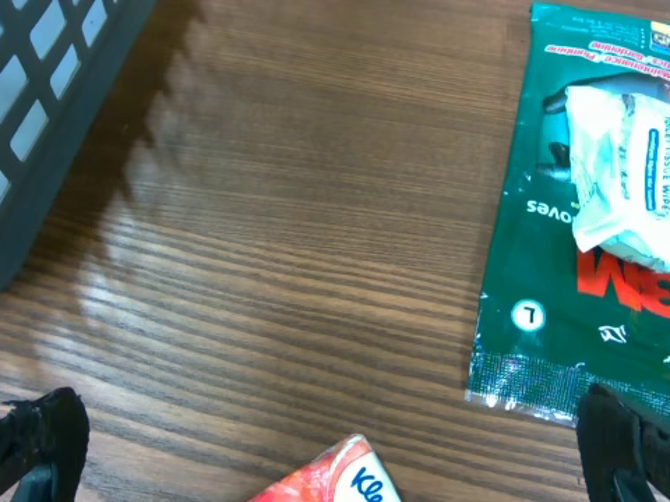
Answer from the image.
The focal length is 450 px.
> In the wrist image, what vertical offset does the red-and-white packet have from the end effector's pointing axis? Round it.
down 3 inches
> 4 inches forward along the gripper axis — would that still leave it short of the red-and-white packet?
no
